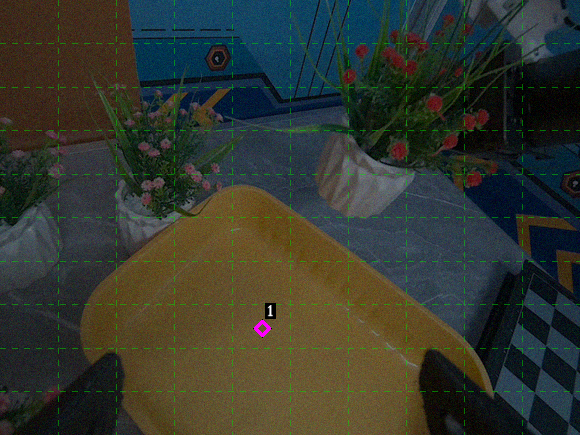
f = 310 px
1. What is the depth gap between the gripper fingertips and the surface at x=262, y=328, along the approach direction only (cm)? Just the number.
19.2
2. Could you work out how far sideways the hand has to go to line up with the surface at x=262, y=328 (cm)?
1.4 to the left
